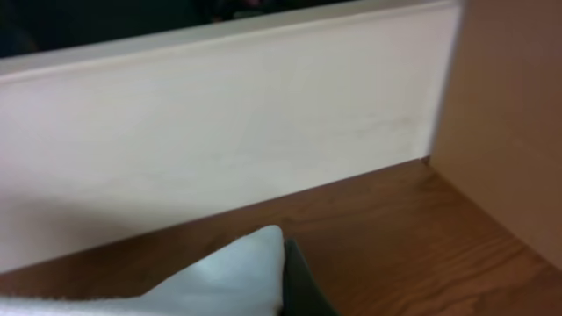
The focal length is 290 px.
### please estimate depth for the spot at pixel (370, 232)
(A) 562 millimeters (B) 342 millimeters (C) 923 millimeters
A

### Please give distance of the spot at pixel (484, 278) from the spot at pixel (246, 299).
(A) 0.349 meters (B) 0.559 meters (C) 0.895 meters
B

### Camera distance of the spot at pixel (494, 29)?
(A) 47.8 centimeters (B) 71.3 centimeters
A

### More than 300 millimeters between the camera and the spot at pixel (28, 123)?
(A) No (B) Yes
B

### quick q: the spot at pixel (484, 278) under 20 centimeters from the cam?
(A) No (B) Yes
A

